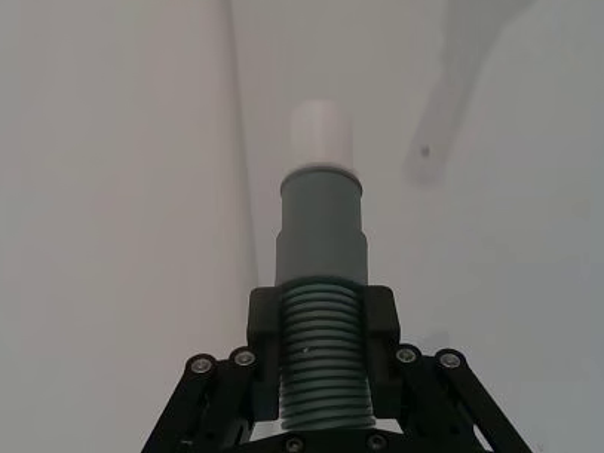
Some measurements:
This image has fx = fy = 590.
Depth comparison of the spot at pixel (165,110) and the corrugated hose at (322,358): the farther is the spot at pixel (165,110).
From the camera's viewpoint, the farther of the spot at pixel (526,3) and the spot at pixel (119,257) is the spot at pixel (119,257).
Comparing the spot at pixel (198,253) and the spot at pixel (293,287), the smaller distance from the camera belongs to the spot at pixel (293,287).
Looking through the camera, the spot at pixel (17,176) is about 0.372m away.
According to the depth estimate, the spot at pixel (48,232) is 0.370m from the camera.
